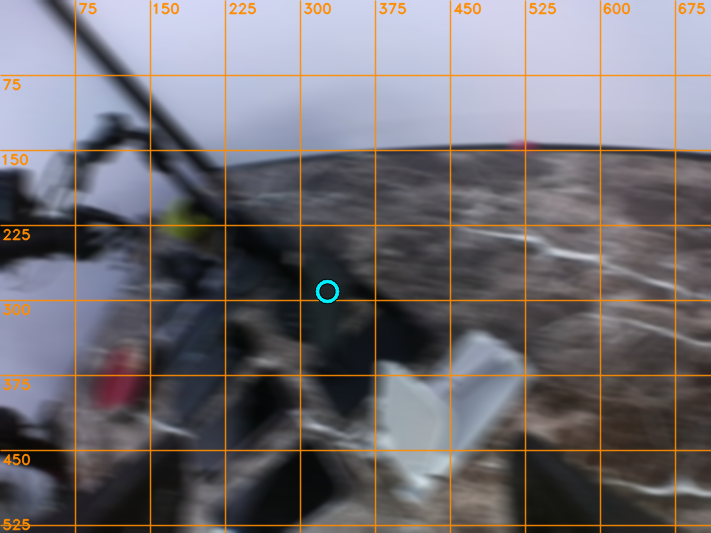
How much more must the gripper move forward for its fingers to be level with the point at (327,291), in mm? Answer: about 179 mm
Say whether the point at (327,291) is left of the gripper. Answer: yes
